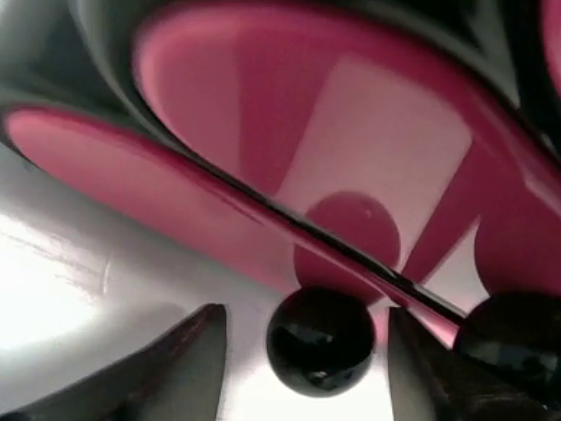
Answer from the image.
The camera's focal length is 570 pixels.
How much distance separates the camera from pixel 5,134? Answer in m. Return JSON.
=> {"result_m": 0.123}
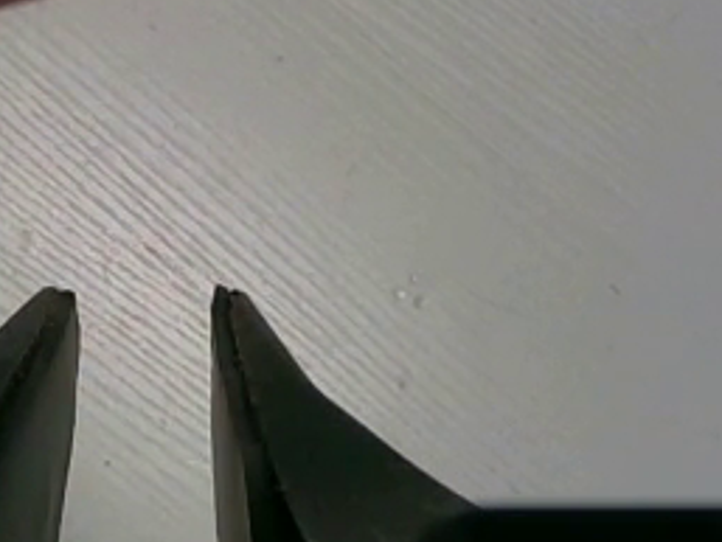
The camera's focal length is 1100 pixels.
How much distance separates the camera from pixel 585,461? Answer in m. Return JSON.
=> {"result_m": 0.313}
